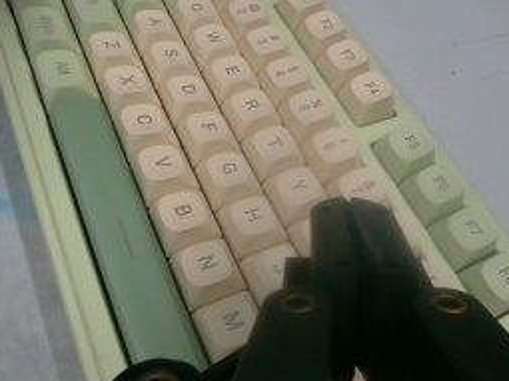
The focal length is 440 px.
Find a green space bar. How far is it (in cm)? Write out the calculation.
Pixel: (144, 298)
Edge pixels: (90, 244), (148, 222)
Span in pixels = sqrt((148 - 90)**2 + (244 - 222)**2) = 62 px
Physical span ~ 1.7 cm
Distance from the camera = focal length * physical span / span in pixels = 440 * 1.7 / 62 = 12.1 cm
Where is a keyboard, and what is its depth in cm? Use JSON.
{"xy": [208, 108], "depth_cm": 15.6}
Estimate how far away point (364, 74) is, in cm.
17.0
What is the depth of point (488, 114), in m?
0.241
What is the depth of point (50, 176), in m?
0.137
